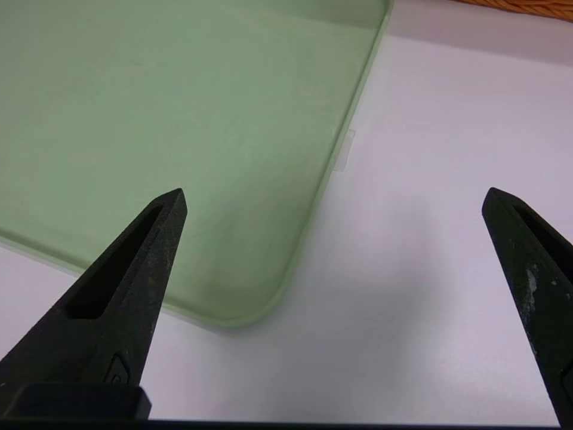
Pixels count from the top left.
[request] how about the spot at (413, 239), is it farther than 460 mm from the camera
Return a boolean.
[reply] False
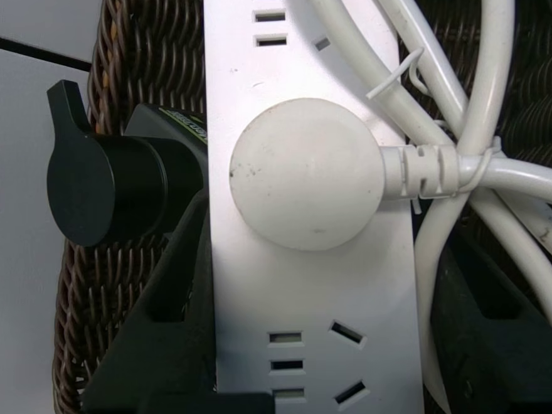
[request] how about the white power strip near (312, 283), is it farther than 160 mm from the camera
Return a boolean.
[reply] False
